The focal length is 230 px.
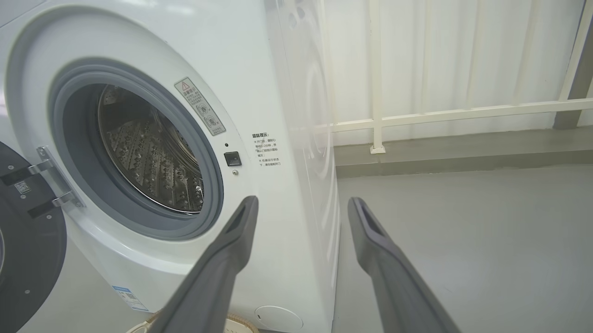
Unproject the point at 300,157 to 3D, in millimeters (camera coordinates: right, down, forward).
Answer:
(7, -12, 310)

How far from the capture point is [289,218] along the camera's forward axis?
0.331 meters

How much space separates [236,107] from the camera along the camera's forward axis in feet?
0.878

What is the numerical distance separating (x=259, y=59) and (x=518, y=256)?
79.4 centimetres

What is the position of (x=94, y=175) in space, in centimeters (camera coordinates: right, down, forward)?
(-39.6, 1.7, 43.6)

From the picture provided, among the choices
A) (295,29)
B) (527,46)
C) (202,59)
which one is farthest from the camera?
(527,46)

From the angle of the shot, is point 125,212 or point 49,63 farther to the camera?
point 125,212

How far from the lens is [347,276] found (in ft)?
2.056

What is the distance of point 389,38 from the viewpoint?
91.7 cm

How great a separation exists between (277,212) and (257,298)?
0.231m

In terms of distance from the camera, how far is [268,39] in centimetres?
22.8

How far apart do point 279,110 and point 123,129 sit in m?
0.470

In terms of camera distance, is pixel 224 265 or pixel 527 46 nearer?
pixel 224 265

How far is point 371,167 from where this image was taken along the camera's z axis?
3.407 ft

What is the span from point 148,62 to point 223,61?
113 millimetres

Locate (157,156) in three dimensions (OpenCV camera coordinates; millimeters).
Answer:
(-396, -29, 649)

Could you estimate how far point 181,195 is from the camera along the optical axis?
2.065 ft

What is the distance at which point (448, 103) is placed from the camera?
38.56 inches

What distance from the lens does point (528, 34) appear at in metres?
0.786

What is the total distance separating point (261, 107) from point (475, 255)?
70.6cm

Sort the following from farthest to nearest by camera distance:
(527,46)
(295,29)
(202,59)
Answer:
(527,46), (295,29), (202,59)

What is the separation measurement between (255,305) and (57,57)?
53.4cm

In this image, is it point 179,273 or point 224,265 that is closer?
point 224,265
